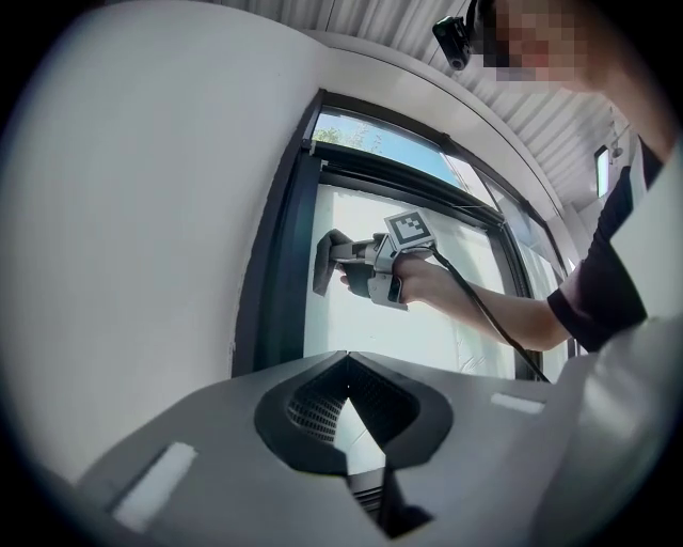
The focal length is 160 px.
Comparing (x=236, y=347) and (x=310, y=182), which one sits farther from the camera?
(x=310, y=182)

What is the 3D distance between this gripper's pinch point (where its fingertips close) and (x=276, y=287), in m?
0.171

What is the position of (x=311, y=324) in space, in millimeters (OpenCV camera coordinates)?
(-63, 104, 305)

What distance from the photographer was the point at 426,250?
0.239 m

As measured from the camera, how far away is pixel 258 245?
237 millimetres

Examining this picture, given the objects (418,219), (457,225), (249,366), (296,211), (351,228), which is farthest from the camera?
(457,225)

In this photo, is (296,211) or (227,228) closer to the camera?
(227,228)

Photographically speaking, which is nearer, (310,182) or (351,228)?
(310,182)

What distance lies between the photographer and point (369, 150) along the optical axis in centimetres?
67.2

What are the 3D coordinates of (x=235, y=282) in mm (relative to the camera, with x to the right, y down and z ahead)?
(-150, 15, 199)

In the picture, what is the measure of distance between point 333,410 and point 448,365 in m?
0.414

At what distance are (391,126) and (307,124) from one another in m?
0.840

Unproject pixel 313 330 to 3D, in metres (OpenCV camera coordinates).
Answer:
(-0.059, 0.116, 0.302)

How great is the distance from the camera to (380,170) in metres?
0.409

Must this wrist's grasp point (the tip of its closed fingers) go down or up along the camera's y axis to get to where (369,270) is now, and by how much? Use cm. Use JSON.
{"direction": "up", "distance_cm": 5.5}

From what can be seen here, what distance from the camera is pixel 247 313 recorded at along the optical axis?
0.198 m

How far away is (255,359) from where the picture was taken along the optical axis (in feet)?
0.598

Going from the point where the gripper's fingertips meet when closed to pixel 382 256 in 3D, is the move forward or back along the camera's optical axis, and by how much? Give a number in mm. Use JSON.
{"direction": "forward", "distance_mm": 129}

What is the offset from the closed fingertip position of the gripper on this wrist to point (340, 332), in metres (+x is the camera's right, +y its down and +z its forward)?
(-0.013, 0.071, 0.204)

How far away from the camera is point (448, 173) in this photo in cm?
83.2

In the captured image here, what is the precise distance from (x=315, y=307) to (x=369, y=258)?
0.488ft

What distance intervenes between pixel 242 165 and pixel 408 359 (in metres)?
0.479

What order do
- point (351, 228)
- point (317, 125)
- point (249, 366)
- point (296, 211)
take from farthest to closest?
point (317, 125)
point (351, 228)
point (296, 211)
point (249, 366)

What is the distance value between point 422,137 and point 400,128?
0.191m

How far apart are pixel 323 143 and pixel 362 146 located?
42.8 centimetres

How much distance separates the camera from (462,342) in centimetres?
37.9

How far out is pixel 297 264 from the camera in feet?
0.854
